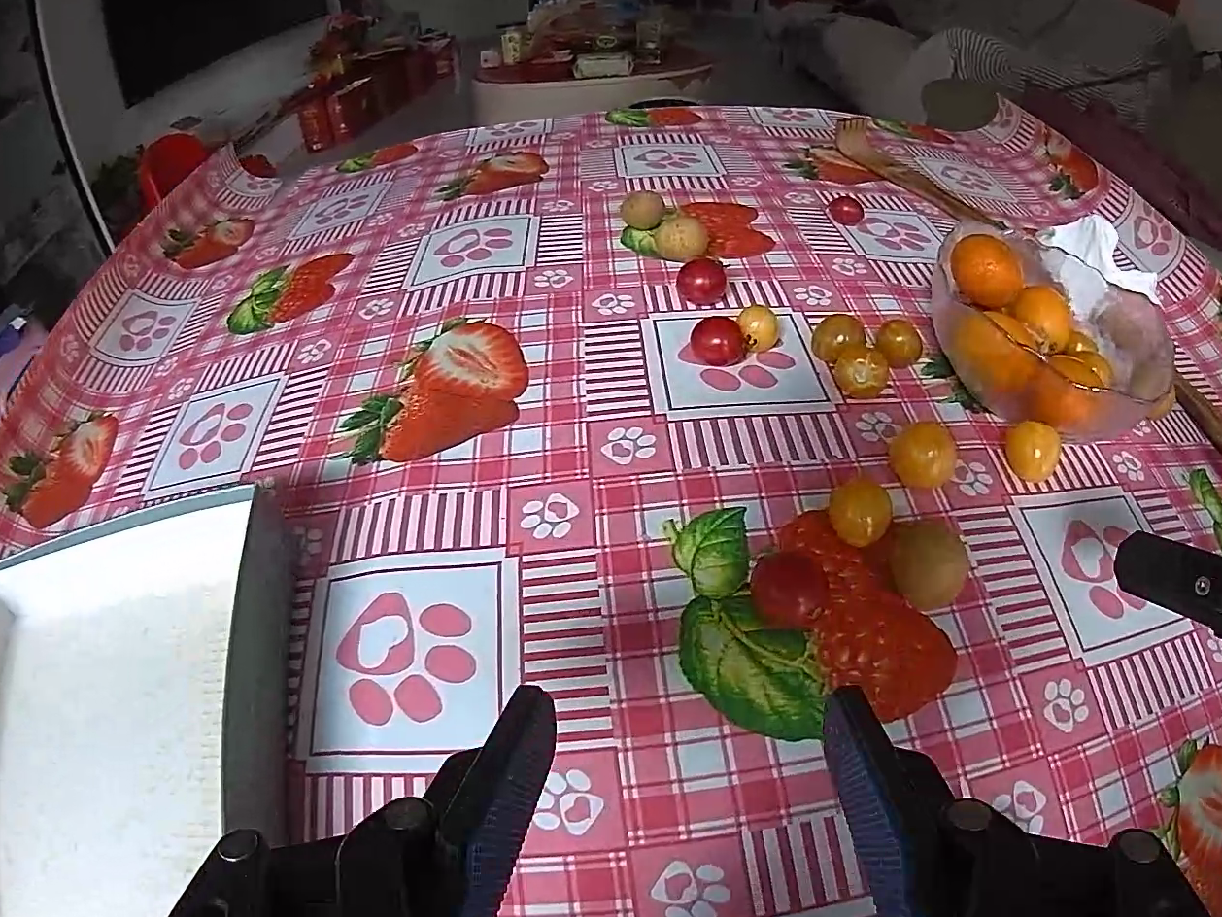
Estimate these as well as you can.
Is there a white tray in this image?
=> Yep
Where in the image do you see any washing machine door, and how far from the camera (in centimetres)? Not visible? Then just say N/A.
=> N/A
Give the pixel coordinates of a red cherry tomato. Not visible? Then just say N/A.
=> (786,584)
